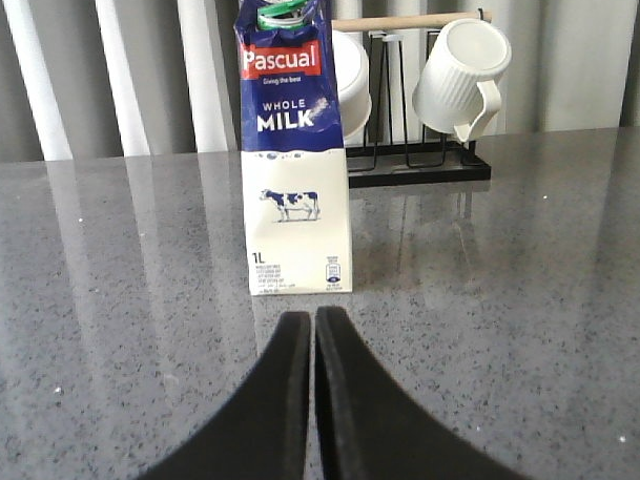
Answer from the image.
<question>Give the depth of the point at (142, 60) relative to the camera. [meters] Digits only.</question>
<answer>0.706</answer>
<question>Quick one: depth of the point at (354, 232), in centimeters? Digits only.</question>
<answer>47.2</answer>
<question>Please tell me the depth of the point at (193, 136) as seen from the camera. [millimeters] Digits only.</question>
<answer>786</answer>
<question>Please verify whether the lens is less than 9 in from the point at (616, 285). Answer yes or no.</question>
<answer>No</answer>
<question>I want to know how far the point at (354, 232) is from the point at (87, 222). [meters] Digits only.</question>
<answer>0.277</answer>
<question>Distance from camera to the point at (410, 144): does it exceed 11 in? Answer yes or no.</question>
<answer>Yes</answer>
